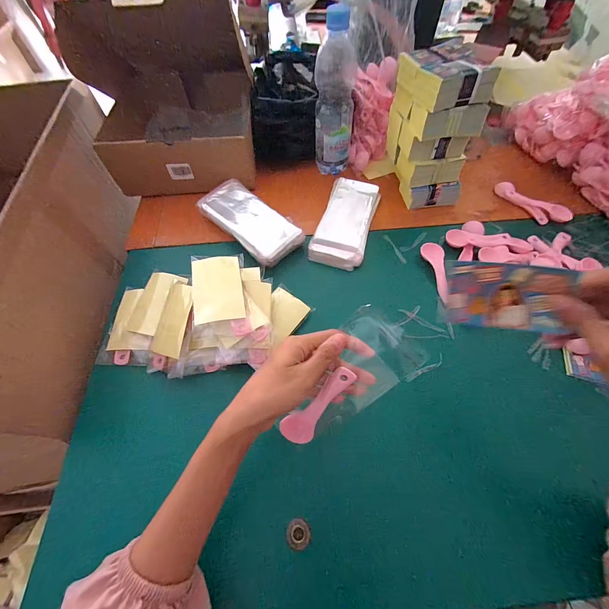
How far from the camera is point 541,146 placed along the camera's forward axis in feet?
1.899

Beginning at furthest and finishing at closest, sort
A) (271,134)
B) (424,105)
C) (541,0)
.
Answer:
1. (541,0)
2. (271,134)
3. (424,105)

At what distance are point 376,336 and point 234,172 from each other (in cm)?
41.0

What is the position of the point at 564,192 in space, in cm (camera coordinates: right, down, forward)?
(50.3, -21.7, 55.0)

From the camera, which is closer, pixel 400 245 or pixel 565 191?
pixel 400 245

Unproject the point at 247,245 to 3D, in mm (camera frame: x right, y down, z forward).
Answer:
(-88, -92, 442)

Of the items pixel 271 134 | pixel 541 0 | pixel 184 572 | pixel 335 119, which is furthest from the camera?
pixel 541 0

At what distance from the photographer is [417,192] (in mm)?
507

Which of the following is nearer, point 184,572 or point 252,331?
point 184,572

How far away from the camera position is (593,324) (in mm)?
209

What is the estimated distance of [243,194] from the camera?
1.647ft

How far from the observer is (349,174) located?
582 millimetres

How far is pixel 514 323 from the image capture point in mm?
241

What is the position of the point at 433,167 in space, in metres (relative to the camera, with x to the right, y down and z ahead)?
(0.220, -0.233, 0.483)

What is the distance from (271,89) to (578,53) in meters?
1.575

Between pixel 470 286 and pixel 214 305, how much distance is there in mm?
274

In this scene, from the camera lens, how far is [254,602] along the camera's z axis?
32.9 centimetres

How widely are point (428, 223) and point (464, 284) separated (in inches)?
12.26

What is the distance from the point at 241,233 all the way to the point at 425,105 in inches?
12.96

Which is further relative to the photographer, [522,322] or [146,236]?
[146,236]

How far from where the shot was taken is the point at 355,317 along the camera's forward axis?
0.429m

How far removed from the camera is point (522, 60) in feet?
2.480

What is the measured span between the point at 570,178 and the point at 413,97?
0.362m
